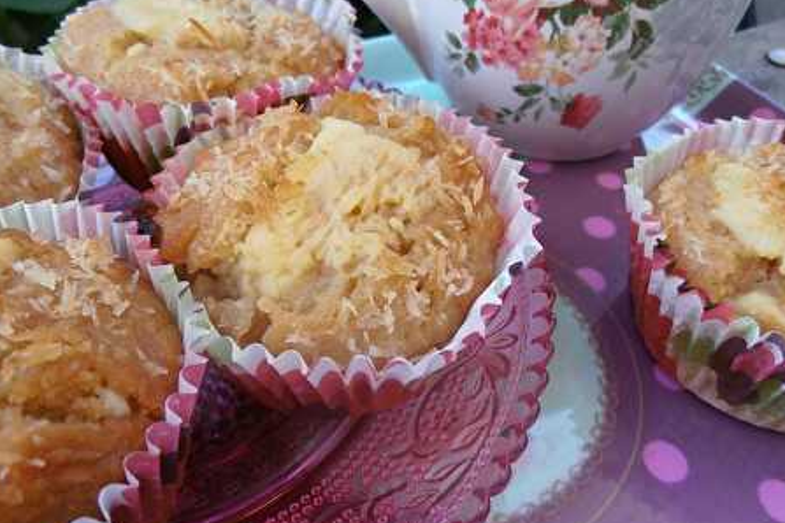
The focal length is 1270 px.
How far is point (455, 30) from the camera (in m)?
0.276
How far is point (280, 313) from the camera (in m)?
0.229
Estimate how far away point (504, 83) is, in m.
0.277
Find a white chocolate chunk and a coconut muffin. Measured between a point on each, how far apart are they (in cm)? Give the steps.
White chocolate chunk: pixel (748, 211), depth ≈ 24.9 cm
Coconut muffin: pixel (338, 232), depth ≈ 23.6 cm
Difference across the image ≈ 8.0 cm
Depth difference = 24.9 − 23.6 = 1.3 cm
Straight-line distance = √(difference across the image² + depth difference²) = √(8.0² + 1.3²) = 8.1 cm
